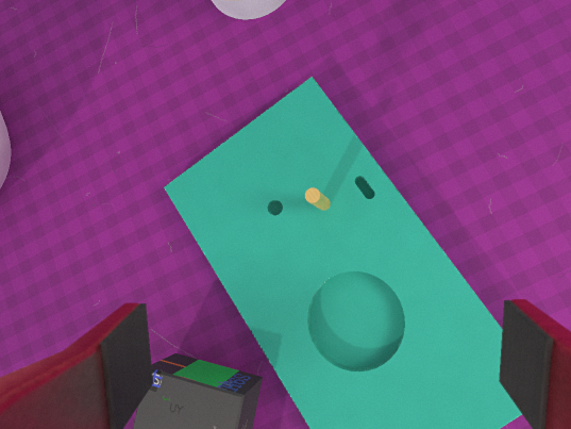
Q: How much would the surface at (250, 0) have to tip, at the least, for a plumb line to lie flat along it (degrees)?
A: 1
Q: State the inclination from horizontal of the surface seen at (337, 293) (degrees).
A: 0
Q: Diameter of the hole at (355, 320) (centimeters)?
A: 4
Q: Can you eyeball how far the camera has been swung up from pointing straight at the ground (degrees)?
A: 15
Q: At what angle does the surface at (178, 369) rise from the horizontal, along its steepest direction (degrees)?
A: 89
